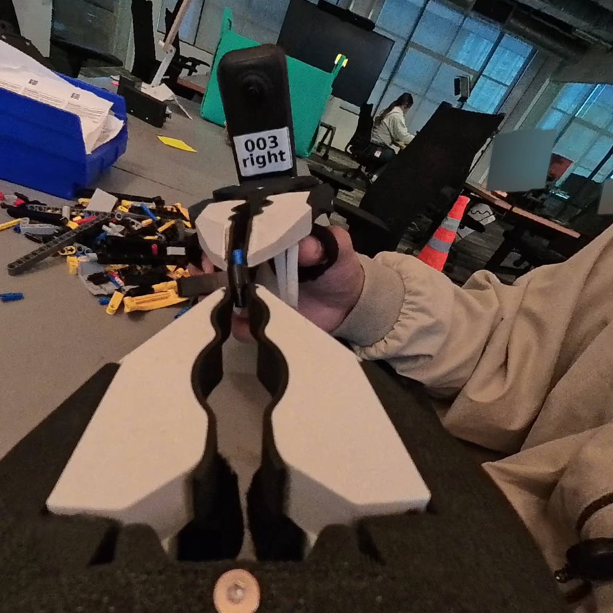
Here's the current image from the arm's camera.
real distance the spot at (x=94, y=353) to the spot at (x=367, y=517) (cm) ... 26.3
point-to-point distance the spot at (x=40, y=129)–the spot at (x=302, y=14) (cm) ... 574.0
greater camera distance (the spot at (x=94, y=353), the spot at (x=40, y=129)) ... spot at (x=40, y=129)
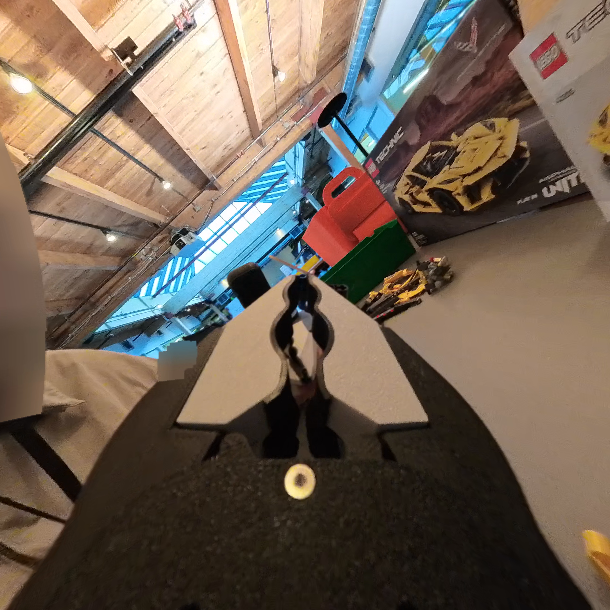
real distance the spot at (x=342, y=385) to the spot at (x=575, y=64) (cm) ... 32.1
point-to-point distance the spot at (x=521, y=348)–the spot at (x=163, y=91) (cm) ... 416.2
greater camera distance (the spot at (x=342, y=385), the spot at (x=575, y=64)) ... spot at (x=575, y=64)
